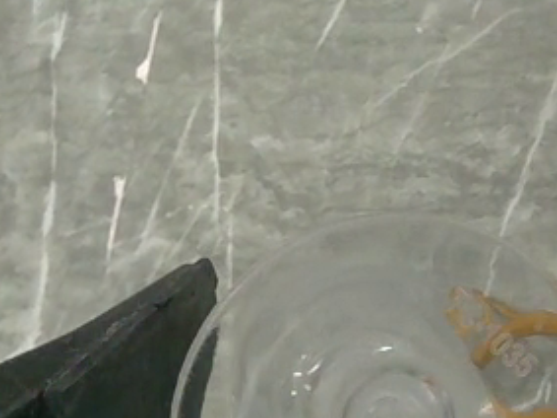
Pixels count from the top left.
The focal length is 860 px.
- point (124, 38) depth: 55.9 cm.
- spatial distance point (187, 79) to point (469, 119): 17.6 cm.
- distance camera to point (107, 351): 10.7 cm.
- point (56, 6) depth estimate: 57.1 cm.
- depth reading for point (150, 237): 52.6 cm.
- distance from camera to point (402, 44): 53.2 cm.
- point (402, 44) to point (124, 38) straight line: 17.4 cm.
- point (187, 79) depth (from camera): 54.6 cm.
